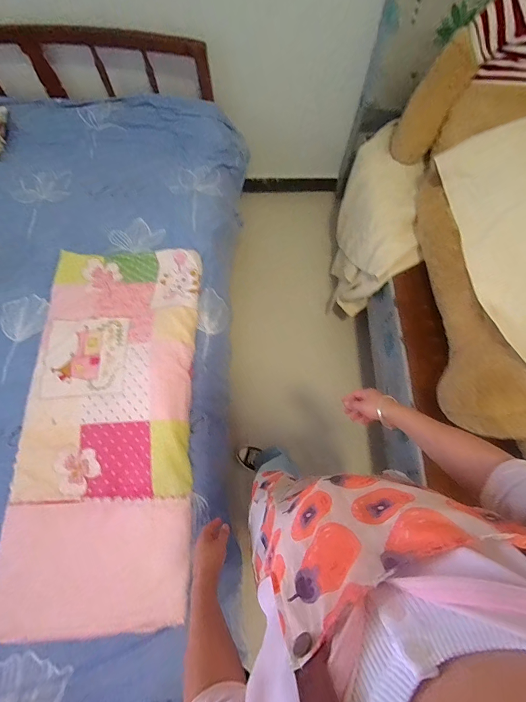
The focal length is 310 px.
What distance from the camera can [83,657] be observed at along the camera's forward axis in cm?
70.8

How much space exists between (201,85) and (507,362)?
138.7 centimetres

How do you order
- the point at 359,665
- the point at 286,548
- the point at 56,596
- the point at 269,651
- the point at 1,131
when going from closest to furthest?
1. the point at 359,665
2. the point at 269,651
3. the point at 286,548
4. the point at 56,596
5. the point at 1,131

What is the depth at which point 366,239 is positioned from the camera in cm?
120.0

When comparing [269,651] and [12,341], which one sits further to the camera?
[12,341]

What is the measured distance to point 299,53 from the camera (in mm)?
1371

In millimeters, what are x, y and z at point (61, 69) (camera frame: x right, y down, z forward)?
(-762, -1067, 1178)

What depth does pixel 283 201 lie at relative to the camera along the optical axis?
1696mm

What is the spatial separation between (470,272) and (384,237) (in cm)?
34.9

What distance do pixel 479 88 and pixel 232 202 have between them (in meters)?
0.853

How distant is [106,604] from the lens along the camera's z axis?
2.415 feet

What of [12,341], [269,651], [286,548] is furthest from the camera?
[12,341]

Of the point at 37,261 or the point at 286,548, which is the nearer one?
the point at 286,548

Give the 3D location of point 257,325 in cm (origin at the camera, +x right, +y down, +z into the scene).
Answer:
(-3.1, -14.4, 175.0)

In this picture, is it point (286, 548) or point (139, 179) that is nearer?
point (286, 548)

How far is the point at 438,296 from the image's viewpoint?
99.6cm

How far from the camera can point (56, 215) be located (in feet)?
3.769

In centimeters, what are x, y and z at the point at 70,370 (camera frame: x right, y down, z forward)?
(-55.7, 5.8, 90.0)

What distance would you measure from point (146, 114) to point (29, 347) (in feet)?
3.244

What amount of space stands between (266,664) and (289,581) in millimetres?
59

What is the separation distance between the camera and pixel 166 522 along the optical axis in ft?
2.530

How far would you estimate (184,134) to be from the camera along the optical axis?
3.987 ft

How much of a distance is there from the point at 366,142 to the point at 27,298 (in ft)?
4.664
